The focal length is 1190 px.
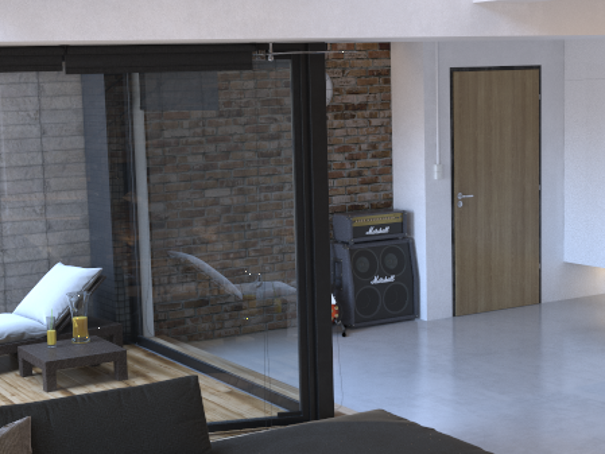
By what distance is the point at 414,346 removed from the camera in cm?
920

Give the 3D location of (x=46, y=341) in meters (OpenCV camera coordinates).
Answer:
(-1.33, 0.60, 6.17)

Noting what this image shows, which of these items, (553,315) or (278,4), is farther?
(553,315)

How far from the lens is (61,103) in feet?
19.9

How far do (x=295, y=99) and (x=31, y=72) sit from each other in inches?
54.0

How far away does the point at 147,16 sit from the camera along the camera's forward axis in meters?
5.27

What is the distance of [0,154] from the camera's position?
19.7ft

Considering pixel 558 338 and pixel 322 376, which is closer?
pixel 322 376

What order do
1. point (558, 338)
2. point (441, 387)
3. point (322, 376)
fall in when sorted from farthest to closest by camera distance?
point (558, 338) → point (441, 387) → point (322, 376)

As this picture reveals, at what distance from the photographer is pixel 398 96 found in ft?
33.7

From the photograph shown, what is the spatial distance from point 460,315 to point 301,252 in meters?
4.19

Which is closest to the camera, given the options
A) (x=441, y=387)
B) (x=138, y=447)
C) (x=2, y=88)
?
(x=138, y=447)

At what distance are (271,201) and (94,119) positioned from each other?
3.37 feet

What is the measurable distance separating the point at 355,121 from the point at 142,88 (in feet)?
13.9

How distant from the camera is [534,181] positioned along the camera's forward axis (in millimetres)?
10641

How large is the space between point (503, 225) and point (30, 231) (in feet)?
17.8

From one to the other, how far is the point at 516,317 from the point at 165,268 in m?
4.73

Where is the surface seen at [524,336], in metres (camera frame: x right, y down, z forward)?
(1.76, 0.86, 9.48)

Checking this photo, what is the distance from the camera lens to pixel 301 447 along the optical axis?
4.83m

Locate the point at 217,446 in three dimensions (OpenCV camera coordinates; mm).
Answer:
(-353, 912, 4935)

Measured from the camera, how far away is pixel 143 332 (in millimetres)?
6295

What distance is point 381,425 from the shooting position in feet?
16.8

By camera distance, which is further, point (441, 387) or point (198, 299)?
point (441, 387)
